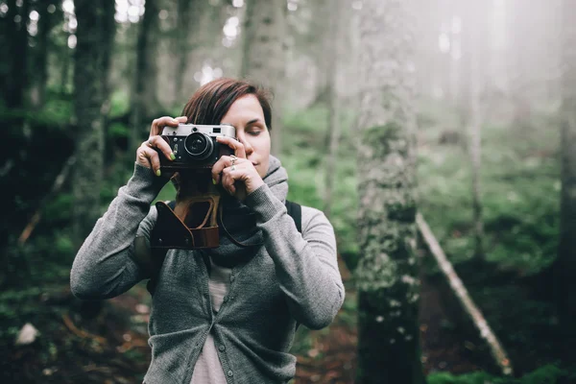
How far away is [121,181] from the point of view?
8.70 metres

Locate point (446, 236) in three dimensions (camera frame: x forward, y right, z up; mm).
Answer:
(8844, 3980, -1118)

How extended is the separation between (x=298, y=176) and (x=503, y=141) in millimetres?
9580

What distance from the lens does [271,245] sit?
1429 millimetres

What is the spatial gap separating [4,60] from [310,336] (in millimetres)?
12204

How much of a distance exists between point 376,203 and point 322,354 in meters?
3.40

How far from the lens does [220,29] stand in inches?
654

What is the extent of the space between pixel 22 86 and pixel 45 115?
1.44m

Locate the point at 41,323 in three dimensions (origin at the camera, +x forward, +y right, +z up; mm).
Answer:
(4648, -3242, -1725)

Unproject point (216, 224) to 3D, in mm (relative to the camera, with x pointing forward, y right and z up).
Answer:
(1560, -316, -142)

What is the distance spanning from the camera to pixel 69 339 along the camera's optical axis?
4504 millimetres

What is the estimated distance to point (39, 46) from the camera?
32.5 feet

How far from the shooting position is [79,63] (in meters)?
4.90

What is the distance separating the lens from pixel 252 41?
5.02 metres

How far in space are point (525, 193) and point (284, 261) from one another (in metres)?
11.3

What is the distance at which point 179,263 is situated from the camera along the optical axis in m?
1.67

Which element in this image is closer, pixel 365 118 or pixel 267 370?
pixel 267 370

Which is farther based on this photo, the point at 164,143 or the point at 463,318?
the point at 463,318

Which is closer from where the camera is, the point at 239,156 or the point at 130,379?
the point at 239,156

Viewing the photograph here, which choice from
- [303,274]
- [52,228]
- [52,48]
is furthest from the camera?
[52,48]

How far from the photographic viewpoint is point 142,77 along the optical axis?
9414 millimetres

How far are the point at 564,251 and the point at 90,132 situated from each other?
287 inches

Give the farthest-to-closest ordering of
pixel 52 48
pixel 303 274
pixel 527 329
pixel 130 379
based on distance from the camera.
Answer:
pixel 52 48 → pixel 527 329 → pixel 130 379 → pixel 303 274
